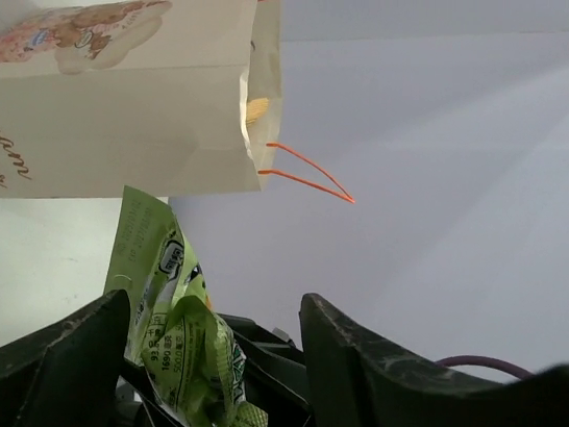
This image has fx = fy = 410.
Question: Robot, is the cream paper carrier bag @ 88,101 under 12 centimeters from your finger tips?
(A) Yes
(B) No
Answer: (B)

Question: my fingertips and the lime-green snack packet @ 190,354: how far apart?
(A) 2 centimeters
(B) 4 centimeters
Answer: (A)

